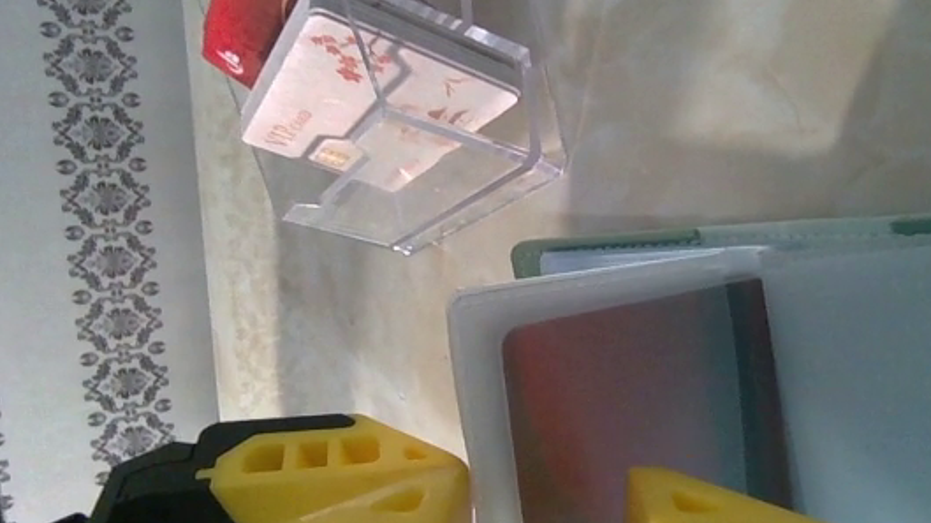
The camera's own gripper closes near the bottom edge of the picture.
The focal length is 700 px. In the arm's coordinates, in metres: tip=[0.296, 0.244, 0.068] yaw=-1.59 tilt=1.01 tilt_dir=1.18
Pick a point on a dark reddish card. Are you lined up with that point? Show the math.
Dark reddish card: at (599, 374)
Spot straight below the gripper: (555, 499)
Offset right in the image ≈ -0.002 m
Offset up in the image ≈ 0.016 m
Image right, in the arm's axes = (cos(yaw), sin(yaw)) = (cos(-1.59), sin(-1.59)) = (-0.019, -1.000)
Image up, in the arm's axes = (-sin(yaw), cos(yaw)) = (1.000, -0.019)
Move = offset right · image right + offset up · image up = -0.002 · (-0.019, -1.000) + 0.016 · (1.000, -0.019) = (0.016, 0.002) m
Goal = tip + move = (0.296, 0.244) + (0.016, 0.002) = (0.312, 0.246) m
Distance to move = √(0.016² + 0.002²) = 0.016 m
Lined up (within 0.02 m)? 0.016 < 0.02, so yes
